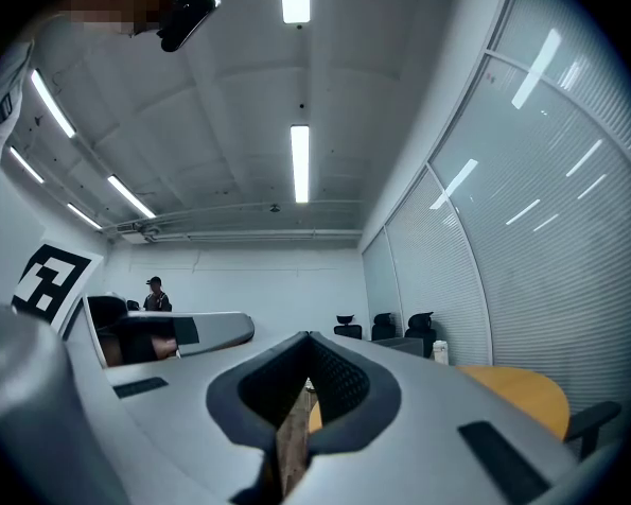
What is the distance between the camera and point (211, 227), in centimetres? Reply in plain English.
The camera is 340 cm from point (211, 227).
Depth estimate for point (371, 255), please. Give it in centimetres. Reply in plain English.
The camera is 267 cm from point (371, 255).
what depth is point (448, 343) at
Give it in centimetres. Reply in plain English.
That's 97 cm.
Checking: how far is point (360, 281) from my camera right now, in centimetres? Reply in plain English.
Roughly 311 cm.
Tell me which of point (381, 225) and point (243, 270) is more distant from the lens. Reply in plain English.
Point (243, 270) is the farther one.
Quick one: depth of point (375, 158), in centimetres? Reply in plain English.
Looks like 224 cm.
